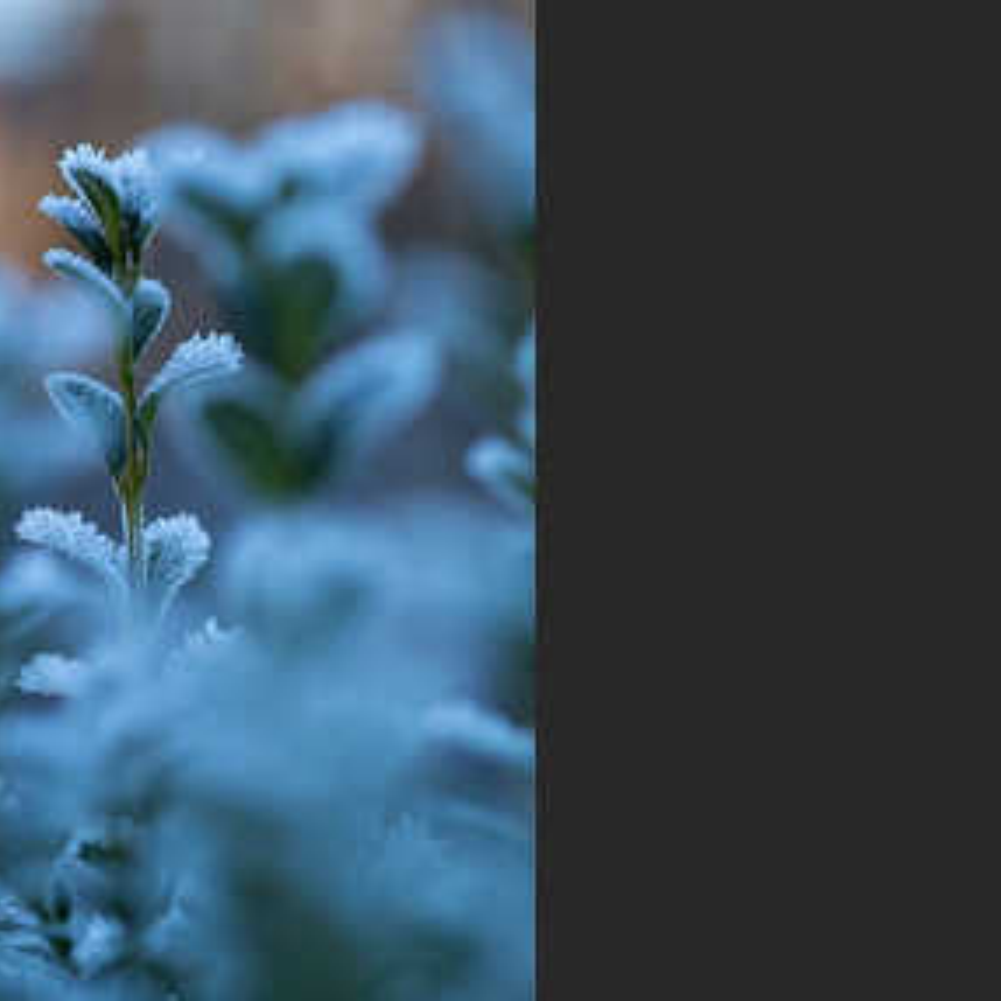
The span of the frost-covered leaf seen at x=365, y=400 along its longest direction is 0.021 m.
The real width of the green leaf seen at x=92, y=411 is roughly 0.007 m.
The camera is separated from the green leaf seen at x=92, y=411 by 0.385 m.
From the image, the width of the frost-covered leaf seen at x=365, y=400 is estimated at 0.011 m.
